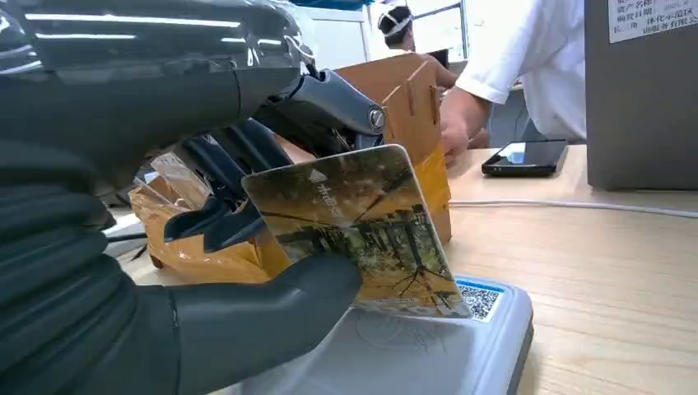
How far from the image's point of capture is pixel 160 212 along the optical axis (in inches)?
11.88
